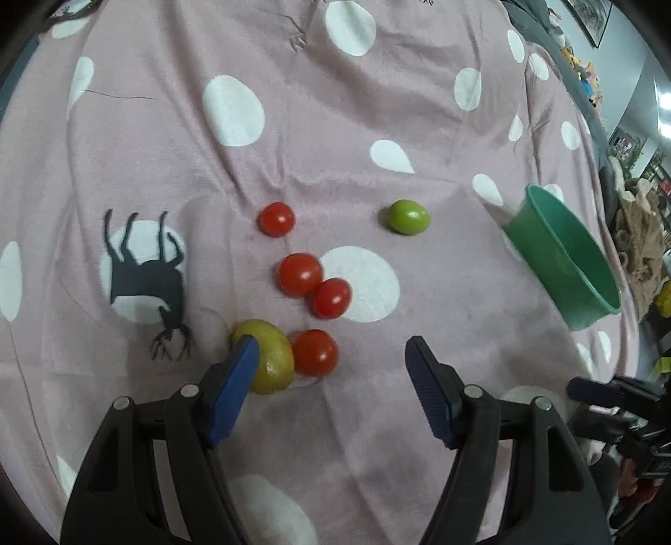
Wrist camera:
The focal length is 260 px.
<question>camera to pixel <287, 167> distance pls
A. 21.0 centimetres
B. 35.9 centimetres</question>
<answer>A</answer>
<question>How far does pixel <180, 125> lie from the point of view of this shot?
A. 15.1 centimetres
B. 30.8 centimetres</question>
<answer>A</answer>
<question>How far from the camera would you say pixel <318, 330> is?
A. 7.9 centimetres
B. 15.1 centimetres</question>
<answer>B</answer>
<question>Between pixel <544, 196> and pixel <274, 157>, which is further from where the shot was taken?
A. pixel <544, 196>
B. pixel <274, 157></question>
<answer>A</answer>
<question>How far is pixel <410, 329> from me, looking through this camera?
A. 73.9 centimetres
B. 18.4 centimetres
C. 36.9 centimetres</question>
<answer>B</answer>
